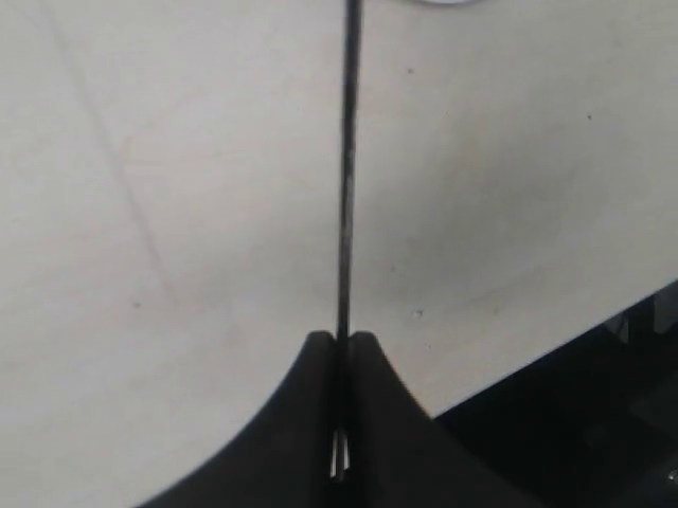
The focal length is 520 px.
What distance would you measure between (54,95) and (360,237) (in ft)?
0.338

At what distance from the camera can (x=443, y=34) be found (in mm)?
183

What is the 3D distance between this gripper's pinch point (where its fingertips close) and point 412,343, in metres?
0.091

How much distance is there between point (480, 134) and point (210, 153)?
0.101 metres

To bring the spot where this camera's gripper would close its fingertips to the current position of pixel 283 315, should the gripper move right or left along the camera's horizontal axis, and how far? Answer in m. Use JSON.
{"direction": "left", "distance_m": 0.020}

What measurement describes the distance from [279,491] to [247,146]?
12.0 centimetres

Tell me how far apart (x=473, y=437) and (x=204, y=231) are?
0.152 metres

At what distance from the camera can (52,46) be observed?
5.44 inches

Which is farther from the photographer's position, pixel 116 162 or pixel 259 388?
pixel 259 388

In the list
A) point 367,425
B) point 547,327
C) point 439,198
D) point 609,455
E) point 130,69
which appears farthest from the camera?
point 609,455

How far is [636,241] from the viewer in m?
0.245

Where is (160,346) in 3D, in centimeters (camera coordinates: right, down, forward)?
(-5.6, 3.7, 16.5)

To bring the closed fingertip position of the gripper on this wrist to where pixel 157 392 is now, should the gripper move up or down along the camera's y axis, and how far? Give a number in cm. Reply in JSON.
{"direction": "down", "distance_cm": 2.0}

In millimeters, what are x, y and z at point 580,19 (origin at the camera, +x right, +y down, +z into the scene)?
(94, -82, 205)

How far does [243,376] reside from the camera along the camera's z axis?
0.586 feet

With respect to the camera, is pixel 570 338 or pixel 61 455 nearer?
pixel 61 455

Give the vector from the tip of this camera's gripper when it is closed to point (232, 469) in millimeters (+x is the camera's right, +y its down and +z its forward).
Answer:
(-15, -2, -54)

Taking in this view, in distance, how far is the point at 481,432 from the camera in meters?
0.233

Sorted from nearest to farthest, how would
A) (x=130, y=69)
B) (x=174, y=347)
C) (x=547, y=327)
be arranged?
(x=130, y=69) < (x=174, y=347) < (x=547, y=327)

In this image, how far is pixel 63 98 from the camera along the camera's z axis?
141mm

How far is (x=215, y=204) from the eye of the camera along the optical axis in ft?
0.536

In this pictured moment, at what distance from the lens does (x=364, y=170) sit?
0.597 feet

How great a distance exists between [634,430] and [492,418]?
10.2 cm

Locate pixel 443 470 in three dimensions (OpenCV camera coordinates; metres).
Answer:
(0.014, 0.031, 0.067)

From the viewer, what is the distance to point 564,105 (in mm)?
211
